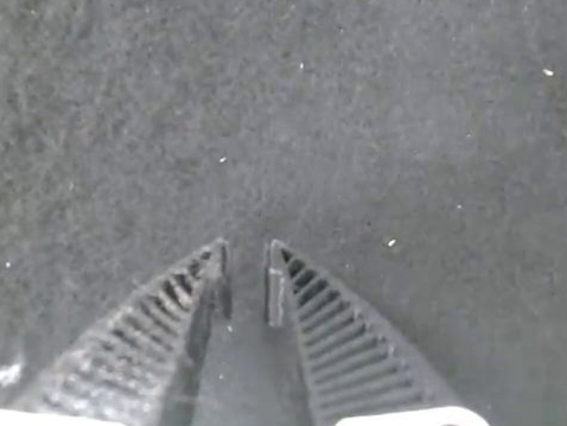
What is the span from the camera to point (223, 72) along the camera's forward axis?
15.0 centimetres

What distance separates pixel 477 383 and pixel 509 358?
0.044 feet

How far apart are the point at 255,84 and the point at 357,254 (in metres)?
0.055

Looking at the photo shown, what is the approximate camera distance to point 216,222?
0.463ft

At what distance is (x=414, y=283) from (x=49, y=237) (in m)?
0.097

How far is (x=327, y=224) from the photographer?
0.140m

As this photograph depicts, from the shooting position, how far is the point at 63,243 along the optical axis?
0.468 feet

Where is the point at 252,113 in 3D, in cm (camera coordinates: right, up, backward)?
(-0.9, 2.8, -15.0)

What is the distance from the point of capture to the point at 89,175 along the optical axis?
0.499 feet

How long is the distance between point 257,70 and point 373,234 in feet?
0.182

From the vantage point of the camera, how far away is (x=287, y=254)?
0.123 meters

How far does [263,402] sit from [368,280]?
0.139ft

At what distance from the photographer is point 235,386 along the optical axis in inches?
5.68

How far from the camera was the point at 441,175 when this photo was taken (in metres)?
0.148

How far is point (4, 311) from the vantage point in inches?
5.59

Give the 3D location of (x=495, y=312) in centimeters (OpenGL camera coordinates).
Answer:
(5.6, -2.6, -14.8)

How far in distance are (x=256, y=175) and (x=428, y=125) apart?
0.049 meters

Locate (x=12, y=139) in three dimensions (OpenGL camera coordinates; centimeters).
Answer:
(-7.7, 2.1, -15.2)
